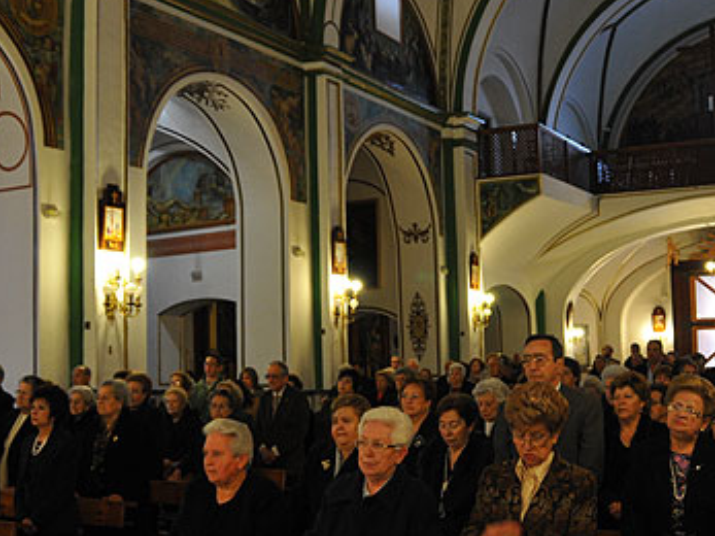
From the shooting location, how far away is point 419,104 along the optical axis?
18.0 m

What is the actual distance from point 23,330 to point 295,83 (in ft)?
18.9

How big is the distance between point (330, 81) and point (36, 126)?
5.36 metres

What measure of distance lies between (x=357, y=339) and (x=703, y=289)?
1115 centimetres

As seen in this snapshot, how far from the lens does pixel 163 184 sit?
2096 cm

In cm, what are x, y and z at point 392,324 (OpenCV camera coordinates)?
(66, 106, 1973)

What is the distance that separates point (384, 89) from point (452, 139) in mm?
2449

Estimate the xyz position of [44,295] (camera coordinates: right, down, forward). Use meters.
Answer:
(-3.18, 0.28, 10.75)

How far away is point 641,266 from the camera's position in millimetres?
27965

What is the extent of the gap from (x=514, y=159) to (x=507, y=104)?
308 centimetres

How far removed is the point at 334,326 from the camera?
15.0m

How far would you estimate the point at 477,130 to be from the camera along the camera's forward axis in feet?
63.5

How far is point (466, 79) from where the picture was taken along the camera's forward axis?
1886 centimetres

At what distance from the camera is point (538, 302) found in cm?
2259

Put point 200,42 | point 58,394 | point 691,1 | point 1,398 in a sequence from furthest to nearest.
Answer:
point 691,1, point 200,42, point 1,398, point 58,394

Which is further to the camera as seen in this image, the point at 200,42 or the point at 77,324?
the point at 200,42

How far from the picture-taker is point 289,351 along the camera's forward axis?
14356 mm

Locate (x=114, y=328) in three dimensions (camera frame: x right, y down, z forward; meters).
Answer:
(-2.59, 0.65, 11.26)

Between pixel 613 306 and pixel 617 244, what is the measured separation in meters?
6.77

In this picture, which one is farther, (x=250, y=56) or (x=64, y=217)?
(x=250, y=56)

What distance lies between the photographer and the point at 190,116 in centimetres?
1507

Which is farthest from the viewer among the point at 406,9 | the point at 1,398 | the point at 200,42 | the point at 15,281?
the point at 406,9

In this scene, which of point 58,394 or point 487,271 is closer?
point 58,394
